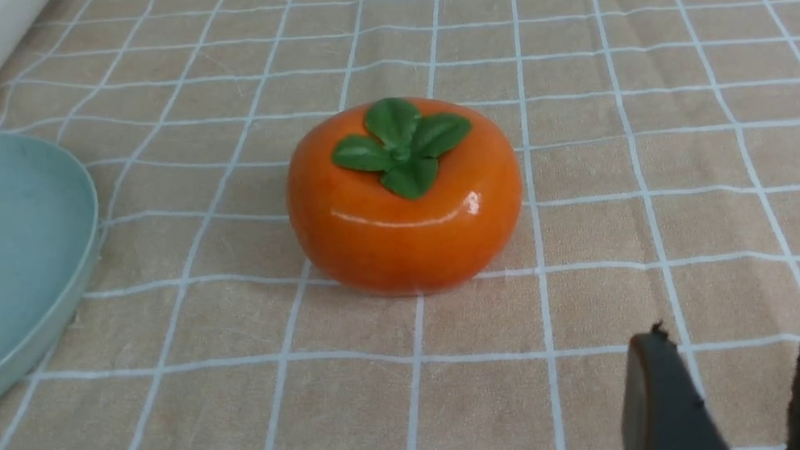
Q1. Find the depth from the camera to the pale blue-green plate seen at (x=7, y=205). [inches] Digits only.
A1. 13.5

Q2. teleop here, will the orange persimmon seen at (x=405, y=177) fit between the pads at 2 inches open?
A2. No

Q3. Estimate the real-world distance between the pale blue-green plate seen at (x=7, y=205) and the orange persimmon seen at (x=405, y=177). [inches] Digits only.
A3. 8.3

